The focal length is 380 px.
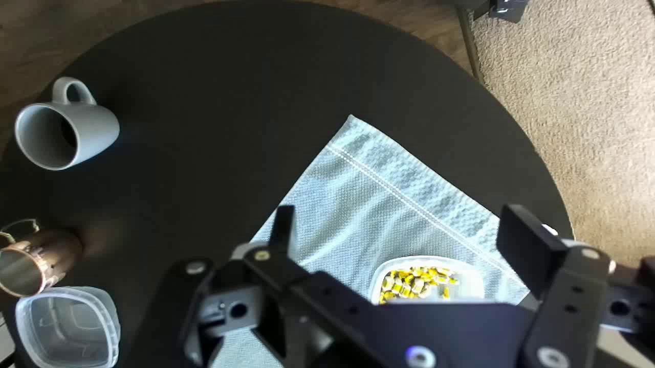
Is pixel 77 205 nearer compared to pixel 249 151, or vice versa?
pixel 249 151

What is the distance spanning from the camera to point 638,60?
1.199 m

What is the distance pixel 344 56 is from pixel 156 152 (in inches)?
13.23

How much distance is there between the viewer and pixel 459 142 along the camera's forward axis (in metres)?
0.562

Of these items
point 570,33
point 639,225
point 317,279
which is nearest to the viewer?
point 317,279

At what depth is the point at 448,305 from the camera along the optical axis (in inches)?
3.84

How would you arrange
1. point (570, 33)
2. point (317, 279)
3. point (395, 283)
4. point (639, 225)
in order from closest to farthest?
point (317, 279) < point (395, 283) < point (570, 33) < point (639, 225)

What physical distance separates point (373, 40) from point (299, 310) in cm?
50.7

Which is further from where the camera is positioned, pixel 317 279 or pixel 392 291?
pixel 392 291

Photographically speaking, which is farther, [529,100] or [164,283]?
[529,100]

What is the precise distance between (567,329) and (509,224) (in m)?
0.079

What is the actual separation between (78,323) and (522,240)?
84.6 cm

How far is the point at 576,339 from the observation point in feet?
0.249

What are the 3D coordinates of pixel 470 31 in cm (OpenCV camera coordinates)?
(43.4, -47.6, 116.2)

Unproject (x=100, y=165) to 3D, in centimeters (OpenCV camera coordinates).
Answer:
(-38.2, -3.3, 62.5)

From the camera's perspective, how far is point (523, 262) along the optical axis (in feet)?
0.466

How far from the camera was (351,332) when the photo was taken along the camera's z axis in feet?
0.258

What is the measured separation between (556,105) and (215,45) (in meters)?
1.166

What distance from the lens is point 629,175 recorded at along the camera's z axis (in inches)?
51.55

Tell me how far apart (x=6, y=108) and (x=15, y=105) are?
0.036 metres

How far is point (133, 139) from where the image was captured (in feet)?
1.993

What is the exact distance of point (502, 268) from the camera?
1.994 feet

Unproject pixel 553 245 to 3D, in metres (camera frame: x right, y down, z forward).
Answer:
(0.076, 0.020, 0.127)
